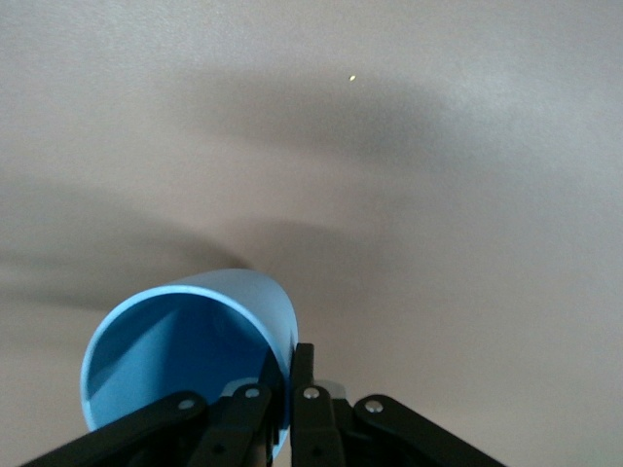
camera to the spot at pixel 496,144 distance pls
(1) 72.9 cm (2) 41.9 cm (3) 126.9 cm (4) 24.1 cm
(4)

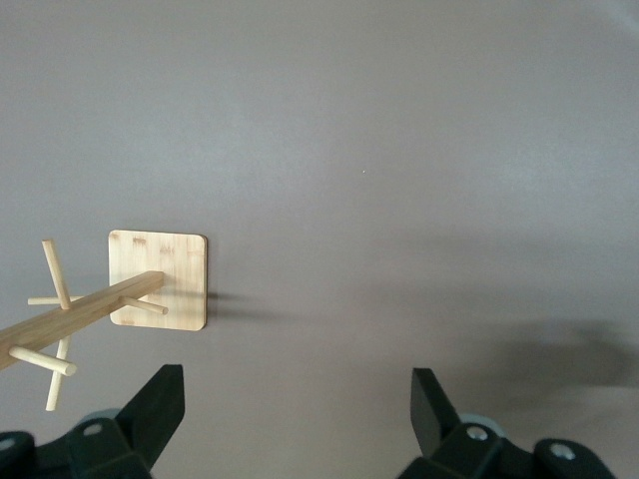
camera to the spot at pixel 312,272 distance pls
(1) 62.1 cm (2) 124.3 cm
(1)

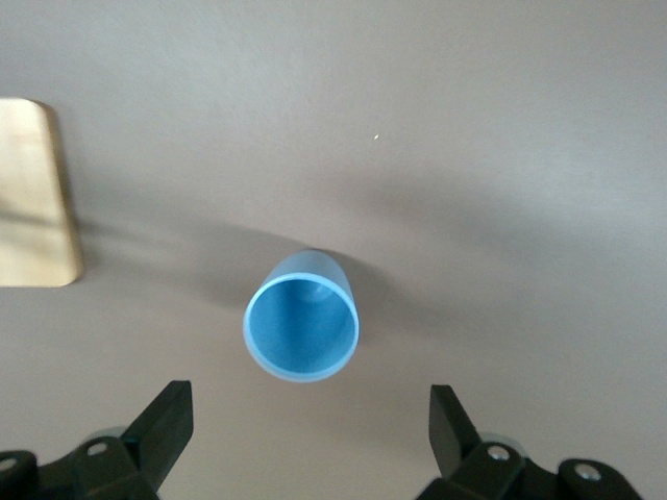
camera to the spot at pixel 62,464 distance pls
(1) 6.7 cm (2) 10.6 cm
(2)

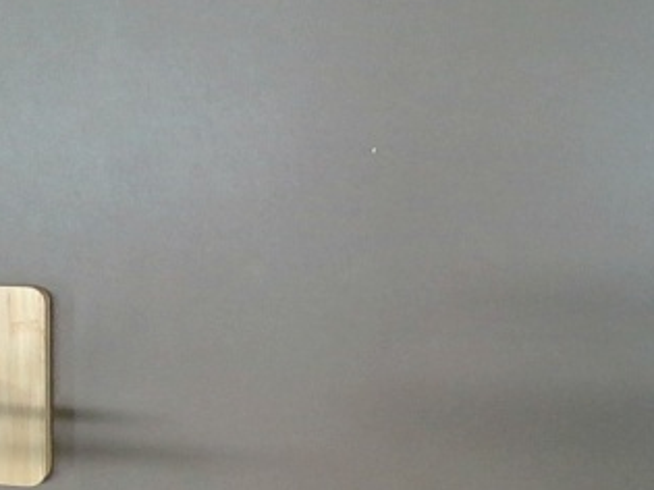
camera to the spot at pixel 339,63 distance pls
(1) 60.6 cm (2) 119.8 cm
(1)

